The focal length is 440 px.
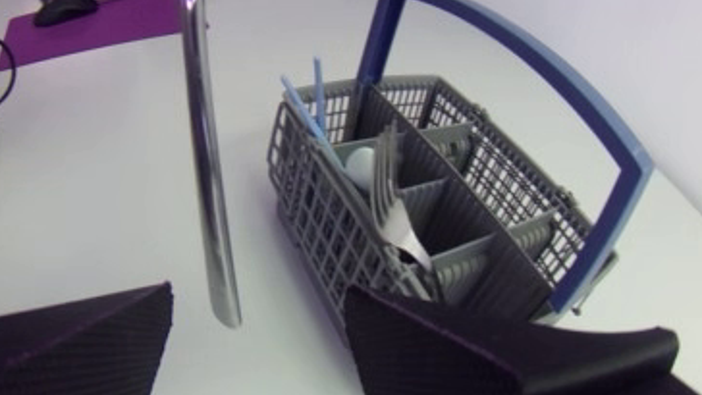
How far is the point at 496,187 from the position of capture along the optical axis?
334 mm

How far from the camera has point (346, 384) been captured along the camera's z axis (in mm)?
280

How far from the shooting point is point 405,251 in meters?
0.221

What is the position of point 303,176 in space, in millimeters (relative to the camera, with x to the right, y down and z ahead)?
(-31, -14, 290)

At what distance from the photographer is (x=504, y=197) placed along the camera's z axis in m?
0.329

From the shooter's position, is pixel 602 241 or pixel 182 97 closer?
pixel 602 241

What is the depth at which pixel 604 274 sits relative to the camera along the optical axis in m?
0.237

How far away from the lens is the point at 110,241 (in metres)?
0.320

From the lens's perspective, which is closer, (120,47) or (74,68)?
(74,68)

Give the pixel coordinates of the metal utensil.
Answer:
[205,106]

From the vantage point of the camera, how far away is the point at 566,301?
7.83 inches

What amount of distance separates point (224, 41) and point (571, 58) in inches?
23.96

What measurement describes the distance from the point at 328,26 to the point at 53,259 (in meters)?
0.583

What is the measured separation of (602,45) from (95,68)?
80.9cm

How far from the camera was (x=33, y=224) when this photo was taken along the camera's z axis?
0.310 metres

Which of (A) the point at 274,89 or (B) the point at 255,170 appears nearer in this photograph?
(B) the point at 255,170

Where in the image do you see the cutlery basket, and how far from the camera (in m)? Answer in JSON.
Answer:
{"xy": [456, 203], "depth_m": 0.275}

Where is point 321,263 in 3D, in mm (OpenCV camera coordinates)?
(-19, 43, 283)

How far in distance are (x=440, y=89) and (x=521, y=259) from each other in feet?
0.613
